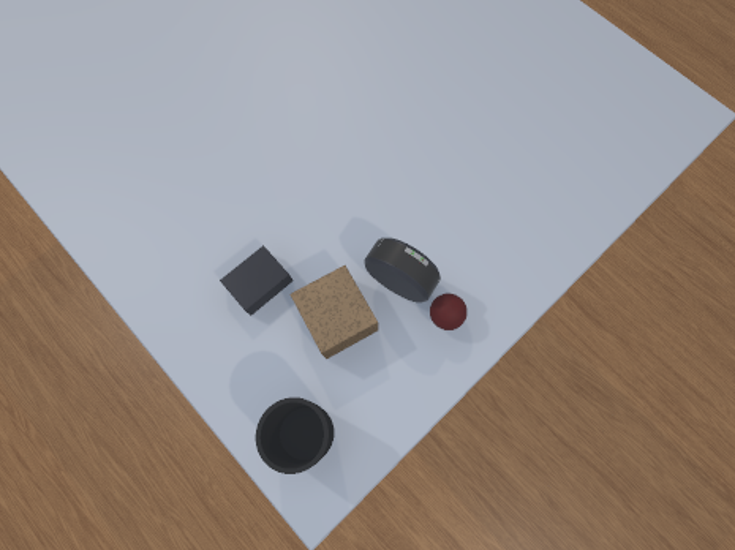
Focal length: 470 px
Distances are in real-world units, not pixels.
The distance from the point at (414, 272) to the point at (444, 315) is 6.5 centimeters.
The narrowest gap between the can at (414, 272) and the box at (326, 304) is 1.9 centimeters.
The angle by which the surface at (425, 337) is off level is 0 deg.
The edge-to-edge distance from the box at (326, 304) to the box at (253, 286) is 2.6 centimeters.
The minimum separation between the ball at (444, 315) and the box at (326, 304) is 6.1 centimeters.
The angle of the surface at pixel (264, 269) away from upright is 90 deg.
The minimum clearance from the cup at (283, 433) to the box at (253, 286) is 11.9 centimeters.
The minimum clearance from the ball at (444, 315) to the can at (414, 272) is 0.7 centimeters.
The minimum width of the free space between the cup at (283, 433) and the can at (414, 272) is 15.5 centimeters.
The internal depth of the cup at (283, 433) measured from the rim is 7.6 centimeters.
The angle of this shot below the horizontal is 72 deg.
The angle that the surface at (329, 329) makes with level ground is 0 deg.
